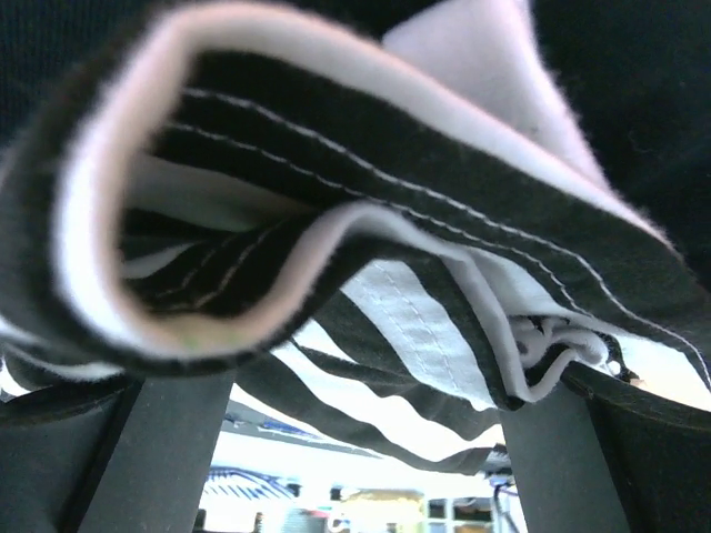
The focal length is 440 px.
Operator: Say the depth of point <68, 504>. Answer in cm. Reply in plain English.
Robot: 6.8 cm or so.
Operator: Tell me if point <634, 431> is beyond 9 cm from the camera. Reply YES or NO.
Robot: NO.
Operator: What is the Euclidean distance between point <653, 468> and point <577, 458> in cm? Reply in plain English.
Robot: My estimate is 2.3 cm.
Operator: From this vantage point, how far off is point <653, 468> in cm? Reply in plain English.
Robot: It's 6.1 cm away.
Operator: i need the depth for point <577, 458>
Answer in cm. Reply in plain English.
Robot: Approximately 8.3 cm.
Operator: Report the depth value at point <90, 420>. Answer in cm. Reply in plain English.
Robot: It's about 7.0 cm away.
Operator: Order point <136, 420> and point <649, 471> by distance to the camera: which is closest? Reply in plain English.
Robot: Point <649, 471> is nearer the lens.
Operator: What's the distance between point <68, 504> and point <90, 420> in cm? Reply in plain English.
Robot: My estimate is 1.3 cm.
